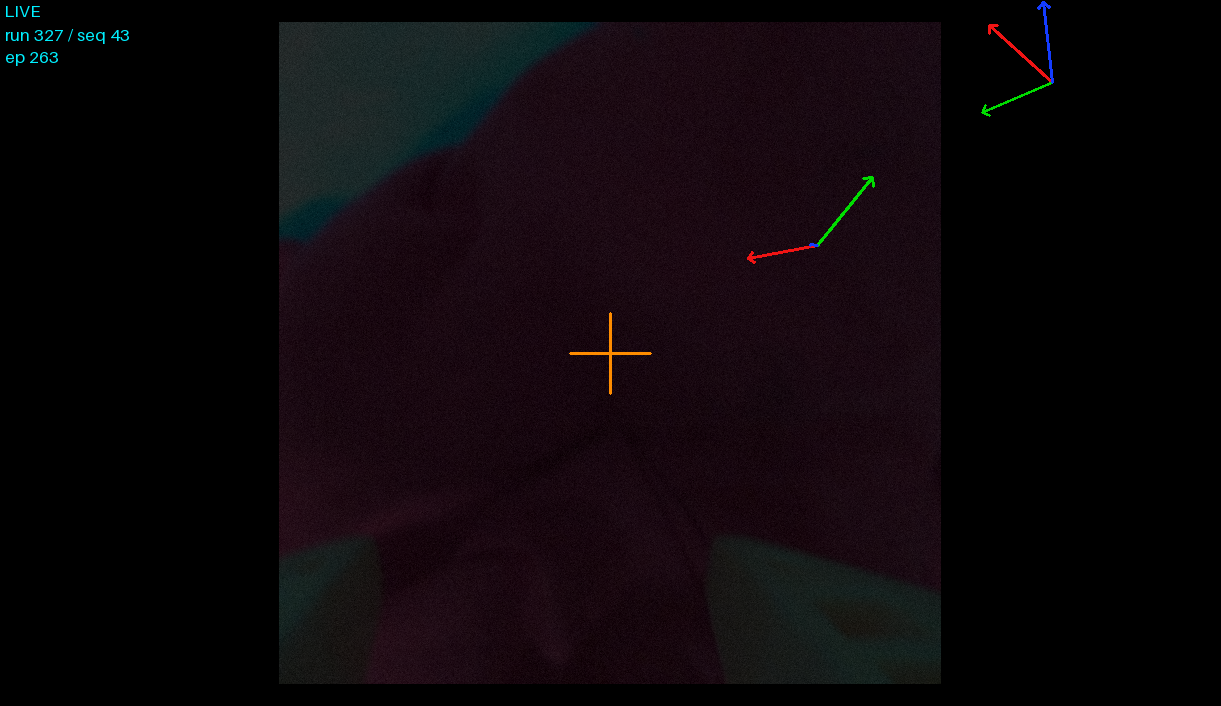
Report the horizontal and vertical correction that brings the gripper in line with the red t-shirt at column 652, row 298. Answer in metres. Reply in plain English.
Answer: Translate 0.020 meters to the right and 0.038 meters up.
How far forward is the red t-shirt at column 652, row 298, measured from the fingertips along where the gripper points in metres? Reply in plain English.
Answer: About 0.028 meters.
